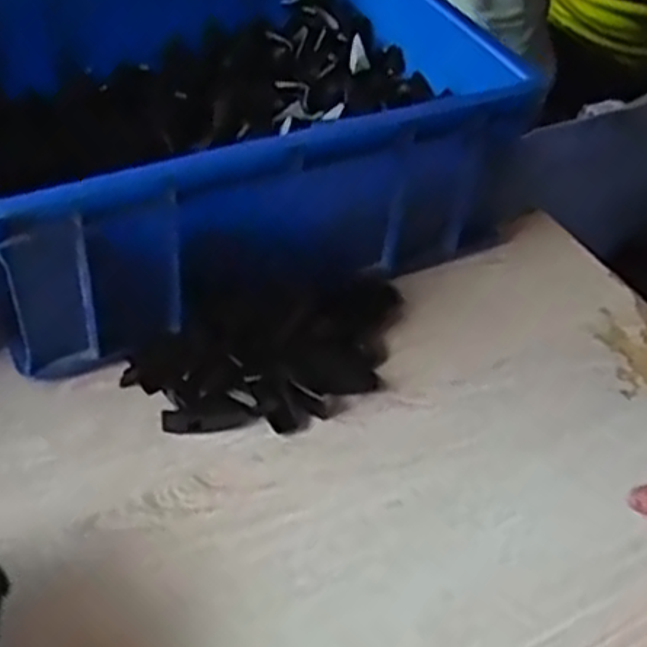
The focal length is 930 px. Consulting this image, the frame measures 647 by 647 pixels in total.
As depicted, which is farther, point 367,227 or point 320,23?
point 320,23

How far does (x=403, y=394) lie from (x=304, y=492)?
8.9 centimetres

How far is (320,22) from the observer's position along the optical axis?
677 millimetres

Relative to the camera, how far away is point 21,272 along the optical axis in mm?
469

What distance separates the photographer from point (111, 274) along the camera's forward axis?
49.7 centimetres

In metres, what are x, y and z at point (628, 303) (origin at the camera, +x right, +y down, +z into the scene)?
(0.200, -0.013, 0.605)

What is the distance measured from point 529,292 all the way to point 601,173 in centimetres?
36.1

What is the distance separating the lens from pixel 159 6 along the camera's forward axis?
674 mm

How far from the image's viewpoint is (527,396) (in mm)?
545

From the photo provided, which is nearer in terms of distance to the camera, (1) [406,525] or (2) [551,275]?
(1) [406,525]

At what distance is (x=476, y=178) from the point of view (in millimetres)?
581

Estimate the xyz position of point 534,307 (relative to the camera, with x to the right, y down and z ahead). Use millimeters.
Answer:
(134, -10, 590)

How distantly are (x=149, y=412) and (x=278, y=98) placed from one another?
261 millimetres

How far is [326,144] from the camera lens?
50.1 centimetres

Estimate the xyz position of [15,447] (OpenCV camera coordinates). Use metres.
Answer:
(-0.162, 0.065, 0.493)

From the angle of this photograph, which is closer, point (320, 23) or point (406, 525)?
point (406, 525)

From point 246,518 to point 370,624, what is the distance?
82 millimetres

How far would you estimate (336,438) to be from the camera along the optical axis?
0.511m

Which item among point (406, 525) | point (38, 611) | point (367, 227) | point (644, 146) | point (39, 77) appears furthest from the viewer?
point (644, 146)

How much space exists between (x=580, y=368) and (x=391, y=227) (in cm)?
14.4

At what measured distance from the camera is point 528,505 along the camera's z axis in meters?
0.492

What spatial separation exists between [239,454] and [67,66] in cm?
31.1

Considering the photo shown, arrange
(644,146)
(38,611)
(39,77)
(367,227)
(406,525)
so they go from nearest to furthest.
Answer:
(38,611), (406,525), (367,227), (39,77), (644,146)
